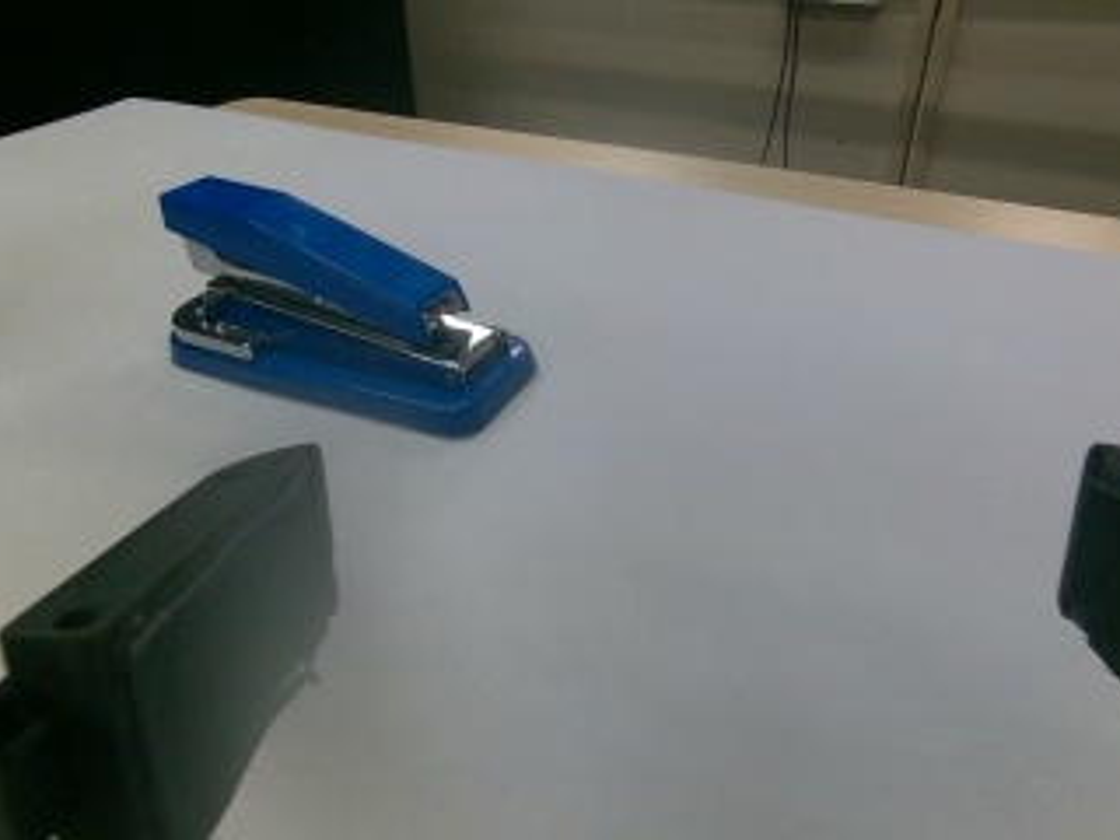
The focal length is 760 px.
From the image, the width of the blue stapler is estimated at 5.8 cm.
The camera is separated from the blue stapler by 25.5 cm.
